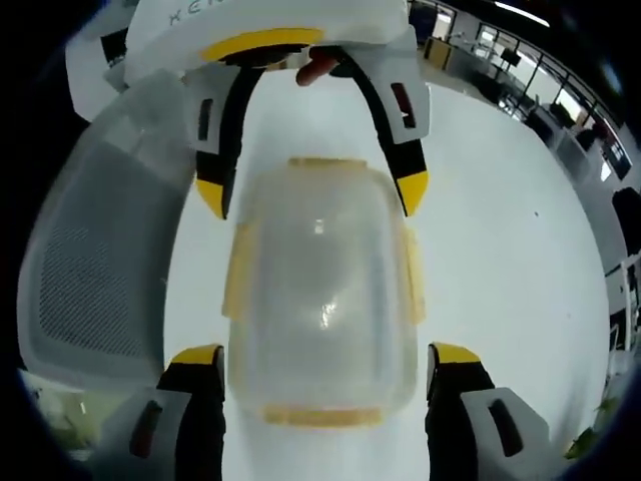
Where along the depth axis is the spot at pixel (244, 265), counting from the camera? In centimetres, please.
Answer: It's 19.7 cm away.
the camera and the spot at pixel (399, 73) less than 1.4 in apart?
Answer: no
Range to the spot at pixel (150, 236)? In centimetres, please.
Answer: Depth: 19.3 cm.
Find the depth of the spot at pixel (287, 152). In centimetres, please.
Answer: 26.5 cm.
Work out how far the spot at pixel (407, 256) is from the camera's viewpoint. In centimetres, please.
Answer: That's 20.6 cm.
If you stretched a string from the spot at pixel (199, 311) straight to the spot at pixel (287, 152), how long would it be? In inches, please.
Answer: roughly 8.8 in
